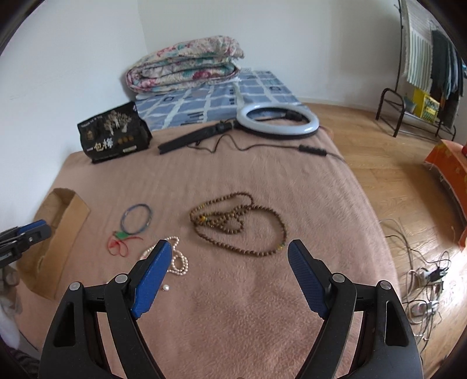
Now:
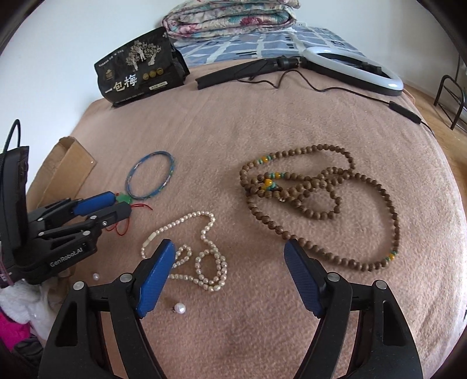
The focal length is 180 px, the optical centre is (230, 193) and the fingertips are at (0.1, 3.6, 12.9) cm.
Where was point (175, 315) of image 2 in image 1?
[163, 292]
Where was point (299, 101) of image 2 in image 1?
[227, 162]
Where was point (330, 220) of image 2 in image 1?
[239, 233]
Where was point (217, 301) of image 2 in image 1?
[185, 280]
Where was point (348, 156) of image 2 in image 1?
[250, 196]
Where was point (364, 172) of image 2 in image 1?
[262, 204]
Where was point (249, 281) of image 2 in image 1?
[199, 267]
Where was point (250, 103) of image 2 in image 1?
[195, 167]
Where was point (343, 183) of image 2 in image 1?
[248, 212]
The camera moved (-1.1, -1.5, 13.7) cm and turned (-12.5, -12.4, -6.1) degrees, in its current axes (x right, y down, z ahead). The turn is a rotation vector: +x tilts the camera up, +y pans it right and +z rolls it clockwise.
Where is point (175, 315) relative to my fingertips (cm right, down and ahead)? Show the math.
Same point in image 1: (163, 292)
Lens distortion: large, but it mostly cancels out here
Without the rotation = (163, 292) rotated by (12.5, 12.4, 6.1) degrees = (202, 237)
Parallax in y = 237 - 315 = -78 px
Pixels from centre = 237 - 193 = 44 px
Depth = (focal length * move down - pixels from centre * move ahead) / parallax = (180 * (-1.5) - 44 * 13.7) / (-78) = (-270 - 602.8) / (-78) = -872.8 / (-78) = 11.2 cm
Right of the camera ~ -4.3 cm
Down from the camera ~ 9.5 cm
Offset = (right, down, depth) - fingertips = (-4.3, 9.5, 11.2) - (0.1, 3.6, 12.9) = (-4.4, 5.9, -1.7) cm
Between the fingers? no
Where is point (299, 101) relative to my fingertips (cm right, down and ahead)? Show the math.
Same point in image 1: (227, 162)
Lens distortion: too large to triangulate
Depth by eye ~ 21.3 cm
Right of the camera ~ 9.6 cm
Down from the camera ~ -12.9 cm
Offset = (right, down, depth) - fingertips = (9.6, -12.9, 21.3) - (0.1, 3.6, 12.9) = (9.5, -16.5, 8.4) cm
Between the fingers? no
